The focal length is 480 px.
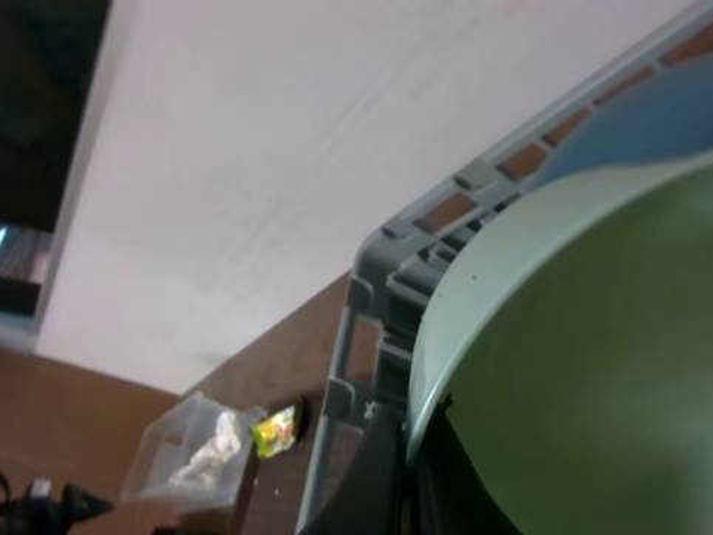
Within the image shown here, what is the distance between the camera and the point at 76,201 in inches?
27.19

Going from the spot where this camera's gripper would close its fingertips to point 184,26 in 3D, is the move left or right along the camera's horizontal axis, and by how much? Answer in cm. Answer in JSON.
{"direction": "left", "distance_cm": 16.0}

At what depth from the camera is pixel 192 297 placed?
2.817ft

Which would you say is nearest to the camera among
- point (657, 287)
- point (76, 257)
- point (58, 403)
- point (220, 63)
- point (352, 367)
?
point (657, 287)

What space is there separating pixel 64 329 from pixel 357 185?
83.1cm

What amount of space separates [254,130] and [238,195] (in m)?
0.114

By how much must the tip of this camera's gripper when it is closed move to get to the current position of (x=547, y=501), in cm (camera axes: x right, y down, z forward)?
(4.7, 3.3, 4.0)

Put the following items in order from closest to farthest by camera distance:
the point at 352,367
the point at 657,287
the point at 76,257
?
the point at 657,287
the point at 352,367
the point at 76,257

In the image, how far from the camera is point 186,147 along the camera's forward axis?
56.2 centimetres

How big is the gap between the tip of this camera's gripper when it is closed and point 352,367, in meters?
0.330

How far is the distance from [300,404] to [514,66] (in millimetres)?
468

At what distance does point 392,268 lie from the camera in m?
0.454

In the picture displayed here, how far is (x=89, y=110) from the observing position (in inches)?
21.60

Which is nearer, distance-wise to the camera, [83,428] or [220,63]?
[220,63]

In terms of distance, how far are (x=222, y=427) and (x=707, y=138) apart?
72.7 cm

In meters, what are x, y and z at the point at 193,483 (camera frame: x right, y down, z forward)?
(-0.237, 0.318, 0.729)

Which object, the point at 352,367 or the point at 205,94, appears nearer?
the point at 352,367

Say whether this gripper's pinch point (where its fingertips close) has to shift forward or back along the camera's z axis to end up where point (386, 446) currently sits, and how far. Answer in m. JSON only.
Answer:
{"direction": "back", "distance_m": 0.019}

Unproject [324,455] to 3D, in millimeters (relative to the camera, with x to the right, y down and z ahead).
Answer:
(-23, 139, 361)

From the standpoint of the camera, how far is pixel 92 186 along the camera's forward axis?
0.652 metres

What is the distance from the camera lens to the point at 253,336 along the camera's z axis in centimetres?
94.8

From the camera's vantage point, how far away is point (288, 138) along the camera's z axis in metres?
0.520

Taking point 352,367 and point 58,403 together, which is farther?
point 58,403

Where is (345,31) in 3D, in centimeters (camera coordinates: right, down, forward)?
(-0.9, -20.1, 41.1)

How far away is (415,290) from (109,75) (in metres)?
0.375

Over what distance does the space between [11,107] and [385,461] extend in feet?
2.445

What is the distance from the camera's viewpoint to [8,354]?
1167 millimetres
